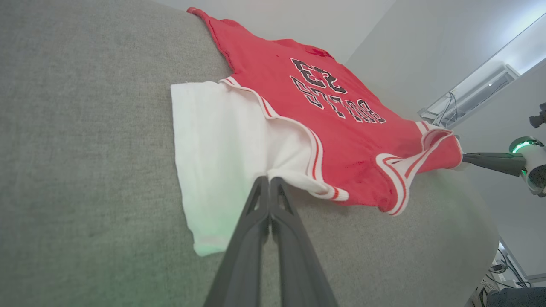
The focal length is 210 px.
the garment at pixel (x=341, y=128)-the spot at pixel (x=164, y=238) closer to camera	spot at pixel (x=164, y=238)
